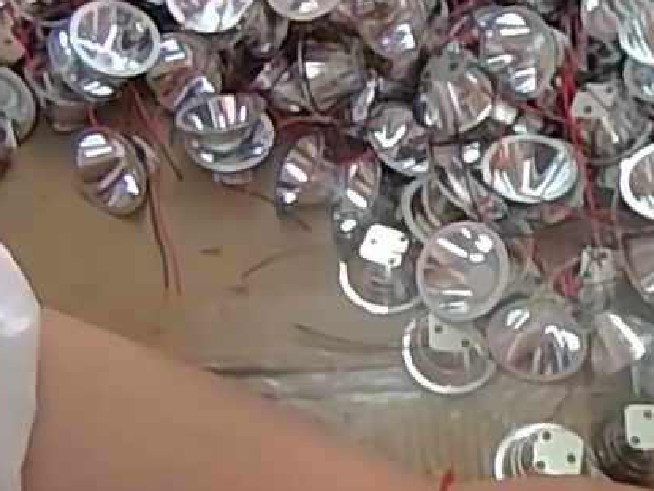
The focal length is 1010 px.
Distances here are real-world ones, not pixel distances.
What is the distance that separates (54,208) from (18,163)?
0.032 meters

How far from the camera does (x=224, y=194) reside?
49.3 cm

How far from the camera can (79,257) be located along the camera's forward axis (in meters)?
0.471

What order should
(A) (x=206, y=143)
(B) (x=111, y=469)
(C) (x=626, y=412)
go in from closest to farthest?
(B) (x=111, y=469), (C) (x=626, y=412), (A) (x=206, y=143)

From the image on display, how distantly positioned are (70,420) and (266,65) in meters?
0.213

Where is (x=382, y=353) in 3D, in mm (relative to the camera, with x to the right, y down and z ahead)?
(25, 49, 458)

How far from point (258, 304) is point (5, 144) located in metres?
0.143

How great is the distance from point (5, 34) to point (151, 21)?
69 millimetres

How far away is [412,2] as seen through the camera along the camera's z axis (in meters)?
0.475

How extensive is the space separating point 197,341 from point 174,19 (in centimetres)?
15.9

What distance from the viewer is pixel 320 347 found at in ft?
1.509

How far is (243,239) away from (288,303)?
0.132 feet

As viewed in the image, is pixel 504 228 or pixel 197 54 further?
pixel 197 54

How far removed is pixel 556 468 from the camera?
0.417 m

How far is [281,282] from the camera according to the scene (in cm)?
47.7

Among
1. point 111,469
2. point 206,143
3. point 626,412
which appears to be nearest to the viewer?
point 111,469

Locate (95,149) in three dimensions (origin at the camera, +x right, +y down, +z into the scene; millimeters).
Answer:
(-107, -44, 468)

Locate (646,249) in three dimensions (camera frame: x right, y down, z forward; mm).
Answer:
(140, 2, 439)

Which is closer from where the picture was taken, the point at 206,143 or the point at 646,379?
the point at 646,379

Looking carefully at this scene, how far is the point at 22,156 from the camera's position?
0.497m

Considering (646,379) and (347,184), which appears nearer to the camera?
(646,379)

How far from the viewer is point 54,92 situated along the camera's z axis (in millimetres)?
494

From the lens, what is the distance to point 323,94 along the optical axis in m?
0.477
